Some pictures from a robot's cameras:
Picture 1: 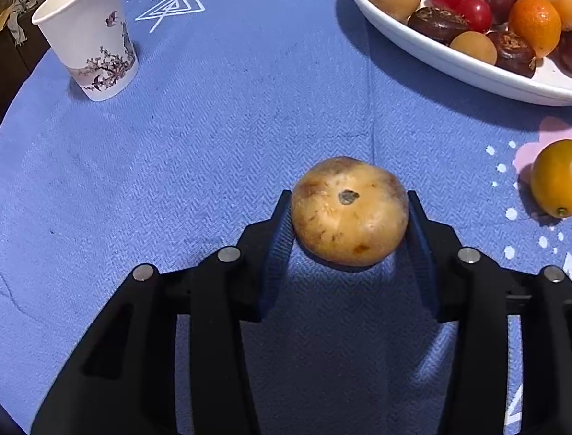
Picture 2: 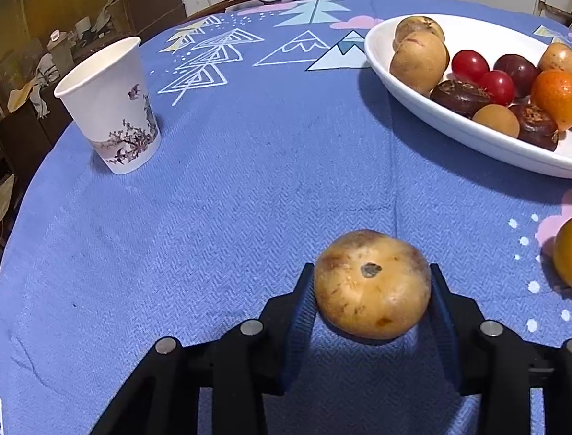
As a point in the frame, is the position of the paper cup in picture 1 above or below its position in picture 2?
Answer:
Above
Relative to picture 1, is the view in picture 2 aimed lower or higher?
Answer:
Higher
